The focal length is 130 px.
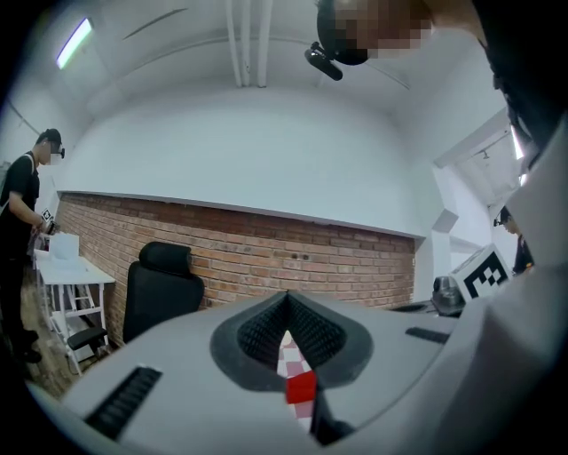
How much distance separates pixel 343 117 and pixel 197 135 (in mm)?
1290

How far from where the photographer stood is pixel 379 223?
2.593 ft

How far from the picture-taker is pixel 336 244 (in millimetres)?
861

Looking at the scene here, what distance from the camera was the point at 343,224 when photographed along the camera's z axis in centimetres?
79.5

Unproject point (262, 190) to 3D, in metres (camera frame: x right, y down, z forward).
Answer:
(-0.132, -0.202, 0.736)

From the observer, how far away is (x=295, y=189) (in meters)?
0.76

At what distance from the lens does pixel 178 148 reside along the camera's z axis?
0.74 m

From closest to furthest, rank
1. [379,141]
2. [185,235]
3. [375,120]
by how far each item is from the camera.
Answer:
[185,235] → [379,141] → [375,120]

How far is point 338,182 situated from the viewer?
81.8 cm

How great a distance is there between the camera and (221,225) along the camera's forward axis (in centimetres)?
79.6

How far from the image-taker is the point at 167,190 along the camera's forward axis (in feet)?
2.17

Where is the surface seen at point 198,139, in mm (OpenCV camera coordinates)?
(-633, -627, 771)

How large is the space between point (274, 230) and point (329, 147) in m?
0.73

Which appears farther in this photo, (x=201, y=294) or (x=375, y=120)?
(x=375, y=120)

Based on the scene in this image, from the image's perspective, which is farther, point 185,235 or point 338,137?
point 338,137

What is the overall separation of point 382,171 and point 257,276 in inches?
48.43

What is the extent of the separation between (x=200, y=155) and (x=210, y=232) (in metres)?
0.52

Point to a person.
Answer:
(21, 222)
